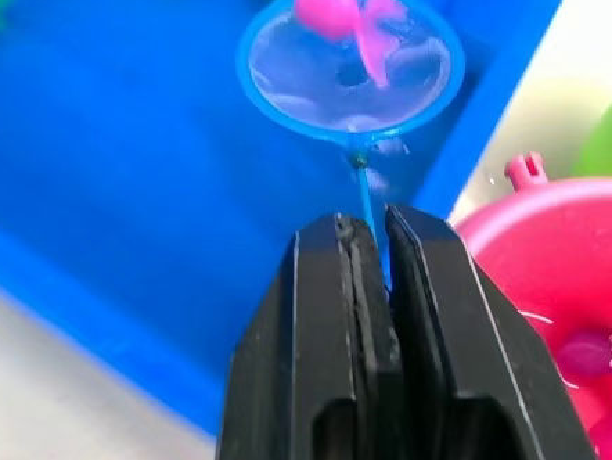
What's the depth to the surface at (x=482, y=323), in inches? 2.5 in.
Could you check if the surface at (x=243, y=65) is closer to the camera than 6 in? Nope.
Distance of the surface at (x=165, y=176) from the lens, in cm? 21.7 cm.
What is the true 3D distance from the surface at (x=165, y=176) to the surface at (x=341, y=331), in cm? 16.9 cm.
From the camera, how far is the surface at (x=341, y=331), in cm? 6.1 cm.
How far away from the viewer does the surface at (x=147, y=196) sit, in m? 0.214 m.
